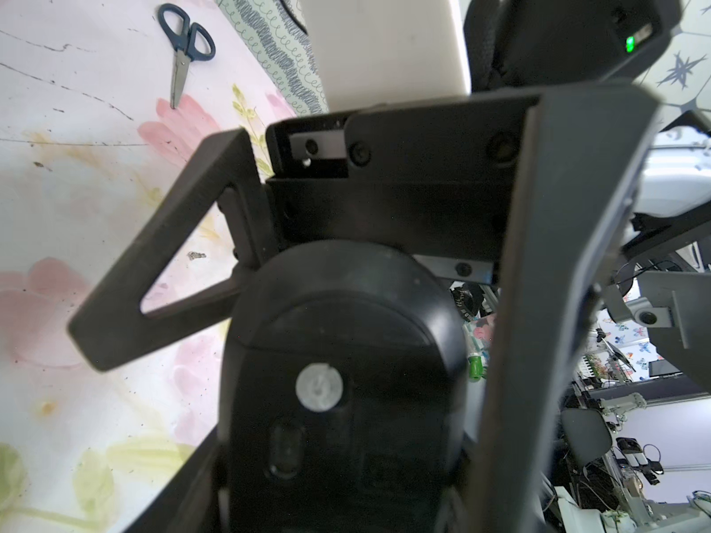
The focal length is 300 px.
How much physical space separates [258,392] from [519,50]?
0.155 m

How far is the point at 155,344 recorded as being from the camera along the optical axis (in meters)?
0.082

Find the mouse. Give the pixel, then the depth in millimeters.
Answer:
(344, 350), 64 millimeters

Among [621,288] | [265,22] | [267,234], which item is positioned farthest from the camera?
[621,288]

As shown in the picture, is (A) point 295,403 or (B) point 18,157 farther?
(B) point 18,157

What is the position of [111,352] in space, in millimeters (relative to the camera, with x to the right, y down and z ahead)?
(-62, 20, 72)

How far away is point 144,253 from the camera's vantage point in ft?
0.247

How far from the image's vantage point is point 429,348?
0.065m

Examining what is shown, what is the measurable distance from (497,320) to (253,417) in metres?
0.053

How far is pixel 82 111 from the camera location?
0.220 meters

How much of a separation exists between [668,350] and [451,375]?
2.868 feet

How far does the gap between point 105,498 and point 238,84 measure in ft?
1.447

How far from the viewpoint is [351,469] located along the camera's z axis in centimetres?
6.8

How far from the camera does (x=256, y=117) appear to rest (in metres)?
0.412

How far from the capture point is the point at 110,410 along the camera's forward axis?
0.172 meters

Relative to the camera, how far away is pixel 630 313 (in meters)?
0.658

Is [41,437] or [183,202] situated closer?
[183,202]

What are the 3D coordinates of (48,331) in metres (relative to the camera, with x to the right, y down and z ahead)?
(-0.178, 0.035, 0.161)
